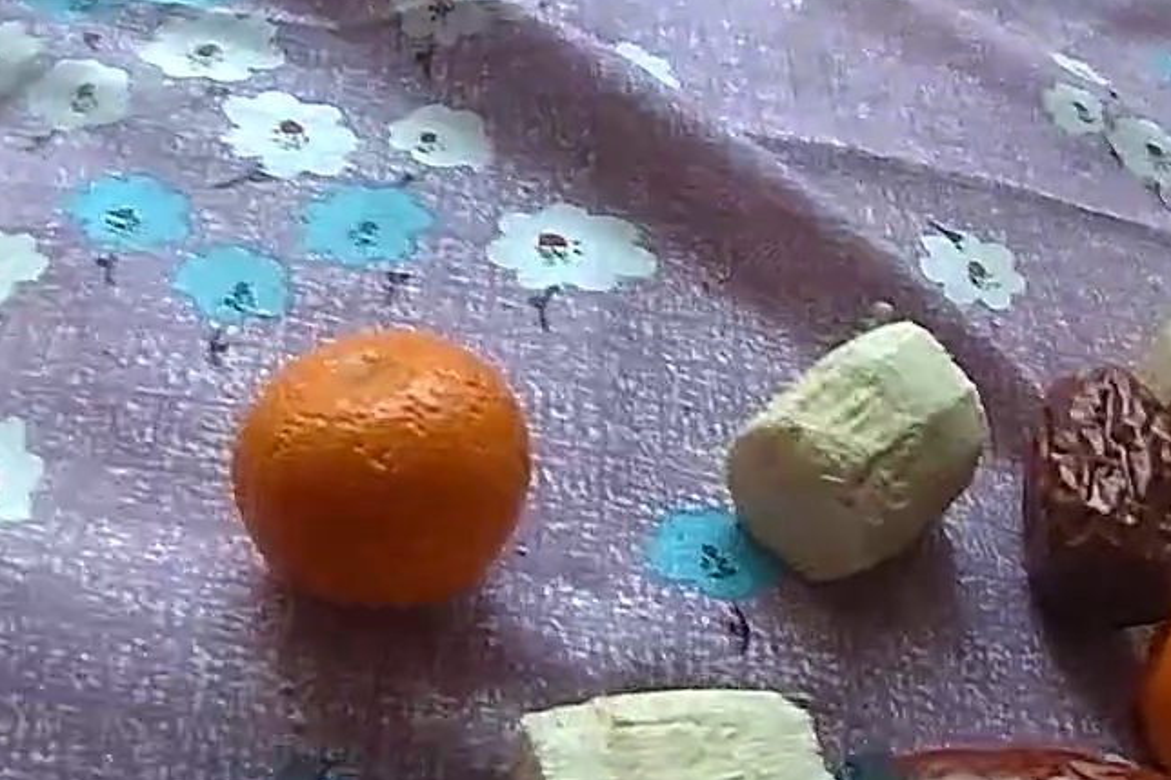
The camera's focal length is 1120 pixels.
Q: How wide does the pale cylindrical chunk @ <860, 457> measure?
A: About 39 millimeters.
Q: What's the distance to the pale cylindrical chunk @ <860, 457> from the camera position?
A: About 146 millimeters.
